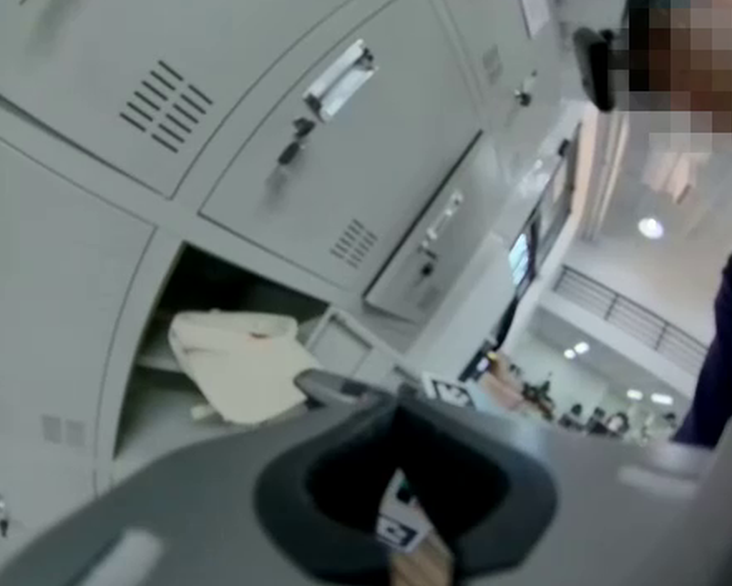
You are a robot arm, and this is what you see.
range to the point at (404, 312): 22 inches
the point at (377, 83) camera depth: 10 inches
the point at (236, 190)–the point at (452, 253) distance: 18 inches
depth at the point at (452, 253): 22 inches
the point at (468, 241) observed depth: 23 inches
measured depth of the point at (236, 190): 9 inches
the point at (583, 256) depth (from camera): 178 inches
